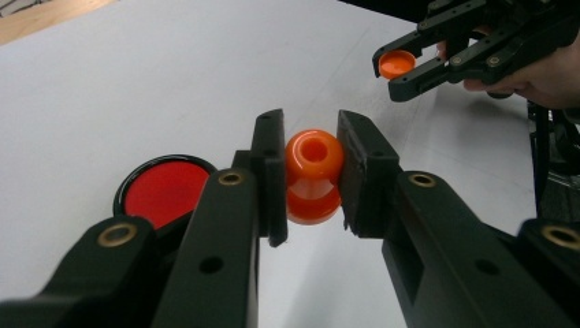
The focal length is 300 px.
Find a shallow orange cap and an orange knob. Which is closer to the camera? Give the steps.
Shallow orange cap: at (397, 59), depth ≈ 23.3 cm
Orange knob: at (315, 156), depth ≈ 9.8 cm
Depths: 9.8 < 23.3
Answer: orange knob
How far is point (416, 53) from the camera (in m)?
0.241
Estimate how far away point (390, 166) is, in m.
0.077
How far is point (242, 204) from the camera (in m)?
0.064
